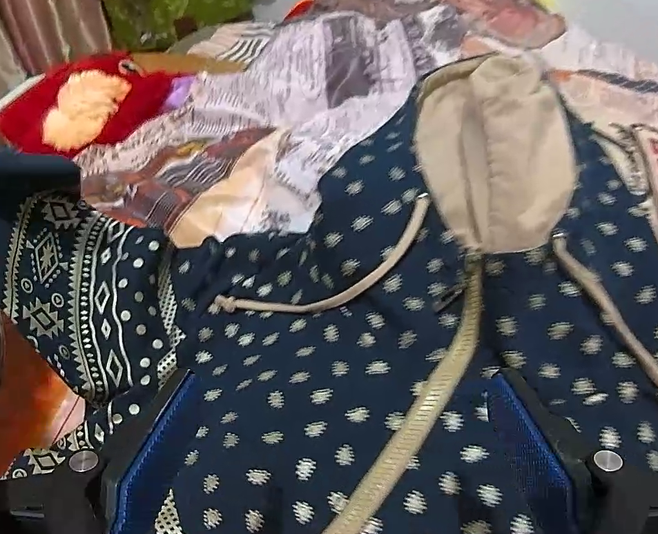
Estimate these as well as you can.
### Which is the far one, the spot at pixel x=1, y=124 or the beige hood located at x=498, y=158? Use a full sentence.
Given the spot at pixel x=1, y=124 and the beige hood located at x=498, y=158, the farther one from the lens is the spot at pixel x=1, y=124.

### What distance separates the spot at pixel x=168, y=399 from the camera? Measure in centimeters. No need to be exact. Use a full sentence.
The camera sees the spot at pixel x=168, y=399 at a depth of 9 cm.

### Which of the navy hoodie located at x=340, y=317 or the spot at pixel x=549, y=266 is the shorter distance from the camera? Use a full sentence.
The navy hoodie located at x=340, y=317 and the spot at pixel x=549, y=266 differ in depth, and the closer of them is the spot at pixel x=549, y=266.

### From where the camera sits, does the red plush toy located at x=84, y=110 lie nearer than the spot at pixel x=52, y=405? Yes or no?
no

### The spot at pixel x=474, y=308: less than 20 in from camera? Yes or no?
yes

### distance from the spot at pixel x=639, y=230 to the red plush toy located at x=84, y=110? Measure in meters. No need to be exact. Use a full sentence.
The distance from the spot at pixel x=639, y=230 to the red plush toy located at x=84, y=110 is 0.64 m.

